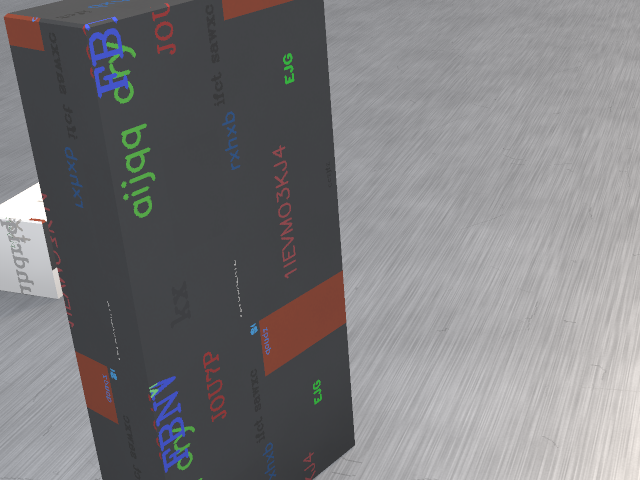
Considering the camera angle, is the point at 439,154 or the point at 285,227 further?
the point at 439,154

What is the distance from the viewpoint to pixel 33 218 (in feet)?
1.527

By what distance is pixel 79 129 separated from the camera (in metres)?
0.240

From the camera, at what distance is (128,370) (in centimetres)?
26.9

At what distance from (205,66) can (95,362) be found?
9.4 cm

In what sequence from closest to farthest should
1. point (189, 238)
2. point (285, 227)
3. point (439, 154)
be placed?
point (189, 238) → point (285, 227) → point (439, 154)

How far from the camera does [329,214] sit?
1.015ft

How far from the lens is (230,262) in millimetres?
279

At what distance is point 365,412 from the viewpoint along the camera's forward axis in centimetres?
37.2

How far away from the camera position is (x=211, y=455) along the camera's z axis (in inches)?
11.49

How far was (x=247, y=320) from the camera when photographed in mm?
290

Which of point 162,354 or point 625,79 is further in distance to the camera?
point 625,79

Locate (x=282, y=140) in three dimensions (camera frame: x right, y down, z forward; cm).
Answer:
(-1.1, -3.0, 28.4)

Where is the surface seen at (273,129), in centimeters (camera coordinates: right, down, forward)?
(-1.4, -3.3, 28.0)

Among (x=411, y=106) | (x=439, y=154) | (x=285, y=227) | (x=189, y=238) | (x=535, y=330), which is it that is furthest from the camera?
(x=411, y=106)

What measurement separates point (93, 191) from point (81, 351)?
0.199 feet

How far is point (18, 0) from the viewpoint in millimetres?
1293

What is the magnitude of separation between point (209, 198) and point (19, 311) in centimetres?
24.1

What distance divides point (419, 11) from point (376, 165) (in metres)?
0.472

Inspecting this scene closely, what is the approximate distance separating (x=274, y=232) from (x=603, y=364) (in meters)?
0.173

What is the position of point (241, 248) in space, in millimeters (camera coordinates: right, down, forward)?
(-23, 3, 281)

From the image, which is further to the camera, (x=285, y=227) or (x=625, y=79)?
(x=625, y=79)

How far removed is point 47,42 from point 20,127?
54.8 cm
